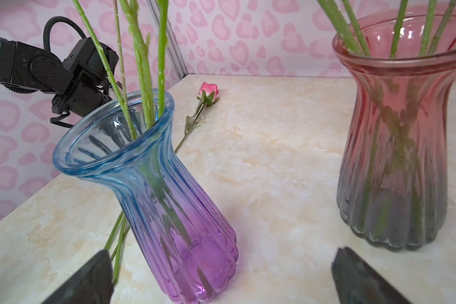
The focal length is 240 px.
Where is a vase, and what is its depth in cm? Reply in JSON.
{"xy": [185, 235], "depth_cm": 22.7}
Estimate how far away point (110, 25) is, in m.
0.736
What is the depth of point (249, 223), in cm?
34.1
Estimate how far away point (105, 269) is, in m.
0.089
